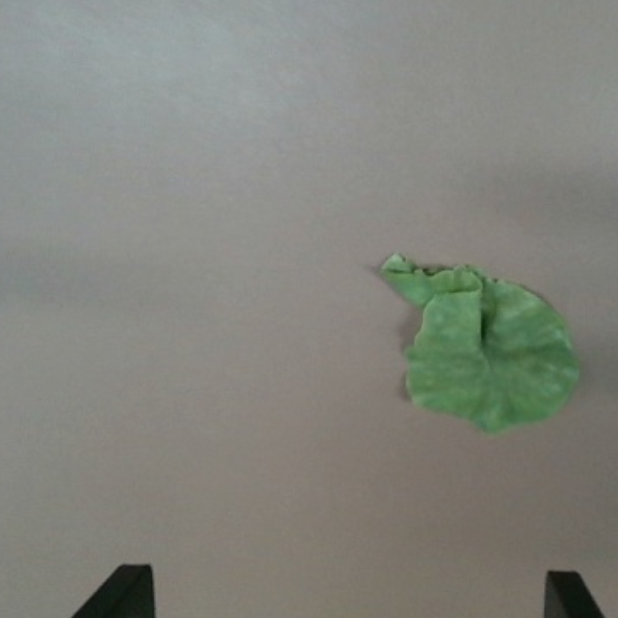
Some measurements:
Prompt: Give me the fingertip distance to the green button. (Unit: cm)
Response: not in view

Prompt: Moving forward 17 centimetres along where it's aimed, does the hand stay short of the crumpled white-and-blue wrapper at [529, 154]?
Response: crumpled white-and-blue wrapper not visible

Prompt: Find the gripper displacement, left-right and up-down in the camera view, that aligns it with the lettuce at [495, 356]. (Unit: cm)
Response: 7.8 to the right, then 3.6 up

